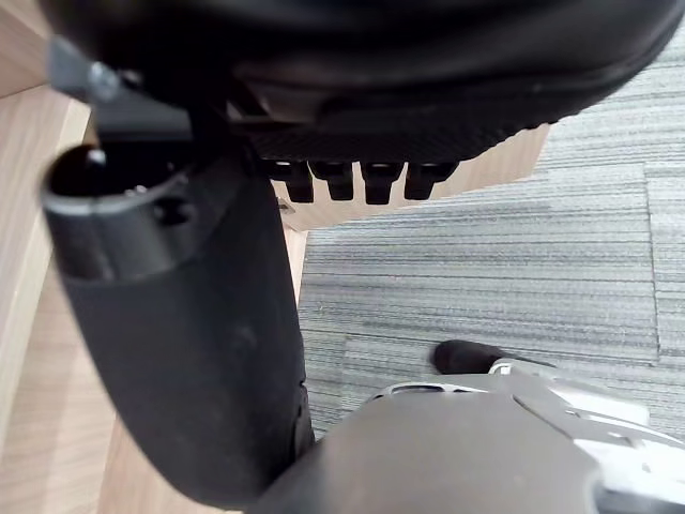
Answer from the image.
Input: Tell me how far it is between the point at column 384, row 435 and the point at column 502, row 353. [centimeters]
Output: 53.1 centimeters
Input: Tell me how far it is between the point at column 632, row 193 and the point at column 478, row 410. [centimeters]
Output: 63.7 centimeters
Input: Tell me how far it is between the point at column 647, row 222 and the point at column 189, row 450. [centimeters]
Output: 68.7 centimeters
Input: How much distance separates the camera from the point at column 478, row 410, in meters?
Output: 0.089 meters
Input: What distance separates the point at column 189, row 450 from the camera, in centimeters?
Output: 6.2 centimeters
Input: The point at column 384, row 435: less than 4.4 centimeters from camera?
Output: no
